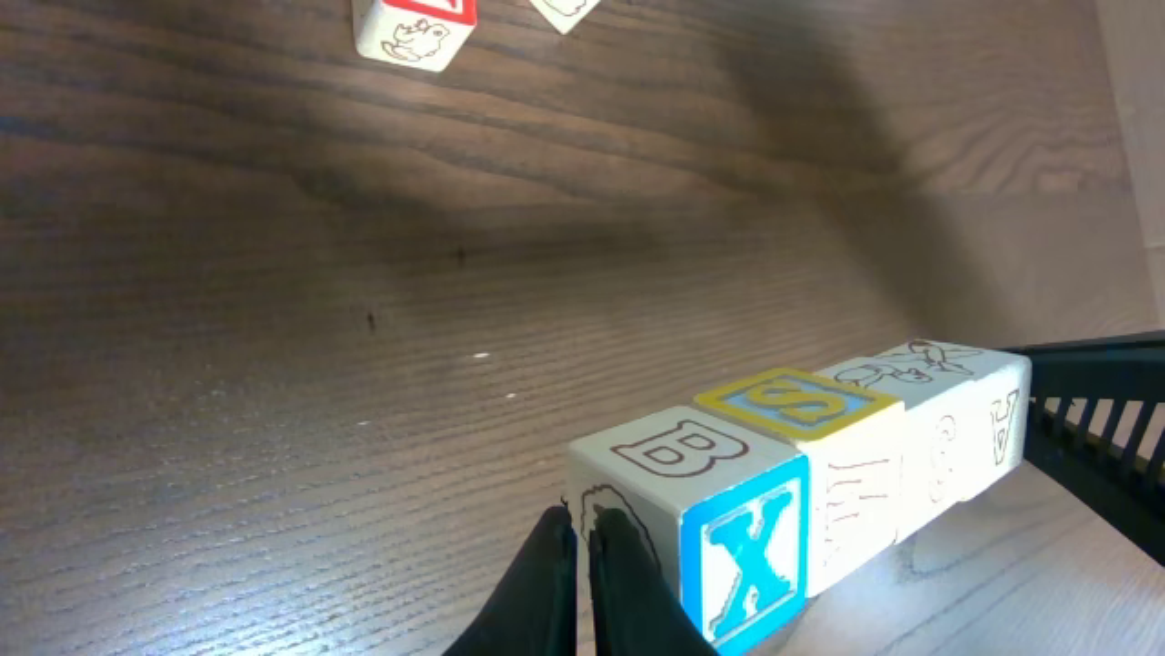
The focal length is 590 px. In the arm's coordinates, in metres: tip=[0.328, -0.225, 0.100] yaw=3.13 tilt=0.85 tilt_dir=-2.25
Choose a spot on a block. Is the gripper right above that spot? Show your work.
Block: at (705, 481)
Spot straight below the gripper: (580, 538)
Gap right in the picture ≈ 0.010 m
Gap up in the picture ≈ 0.010 m
Picture right, in the arm's axes = (cos(yaw), sin(yaw)) = (cos(3.13), sin(3.13)) = (-1.000, 0.012)
Picture up, in the arm's axes = (-sin(yaw), cos(yaw)) = (-0.012, -1.000)
Move = gap right * picture right + gap up * picture up = 0.010 * (-1.000, 0.012) + 0.010 * (-0.012, -1.000) = (-0.010, -0.010) m
Target = tip + move = (0.328, -0.225) + (-0.010, -0.010) = (0.318, -0.235) m
Distance to move = sqrt((-0.010)^2 + (-0.010)^2) = 0.014 m
Lined up (within 0.02 m)? 0.014 < 0.02, so yes
